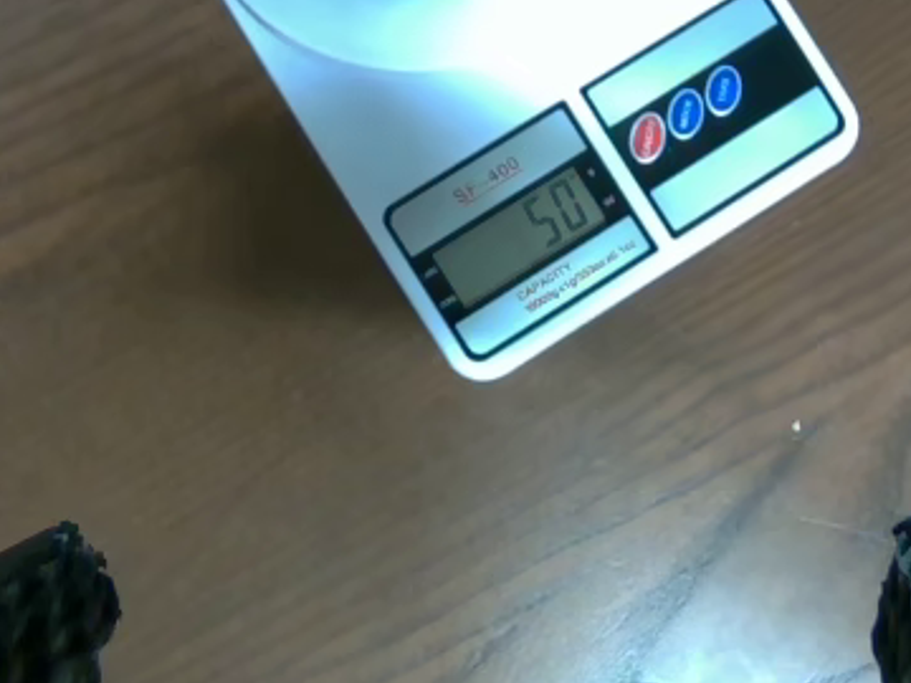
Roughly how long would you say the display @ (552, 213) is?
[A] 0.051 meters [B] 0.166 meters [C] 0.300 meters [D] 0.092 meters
A

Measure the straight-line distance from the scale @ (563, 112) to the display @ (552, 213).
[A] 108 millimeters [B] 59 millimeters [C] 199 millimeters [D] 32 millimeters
D

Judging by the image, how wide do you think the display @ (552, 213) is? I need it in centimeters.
2.0 centimeters

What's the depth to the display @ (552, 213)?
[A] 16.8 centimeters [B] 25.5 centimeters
B

